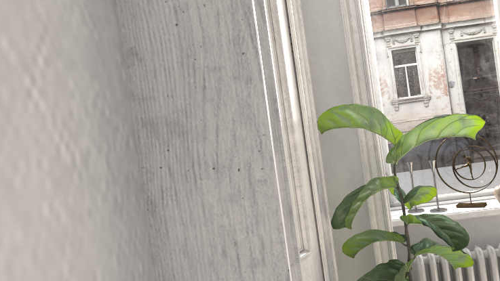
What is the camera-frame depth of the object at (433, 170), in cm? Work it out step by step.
Edges: (435, 160), (436, 212)
Real size parallel to the image plane ≈ 30.3 cm
Size in the image = √((436 - 435)² + (212 - 160)²) = 52 px
Focal length ≈ 600 px
Distance from the camera = focal length · real size / size in the image = 600 · 30.3 / 52 = 349.6 cm
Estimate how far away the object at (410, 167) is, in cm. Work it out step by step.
Edges: (407, 162), (419, 212)
Real size parallel to the image plane ≈ 29.8 cm
Size in the image = √((419 - 407)² + (212 - 162)²) = 51 px
Distance from the camera = focal length · real size / size in the image = 600 · 29.8 / 51 = 350.6 cm
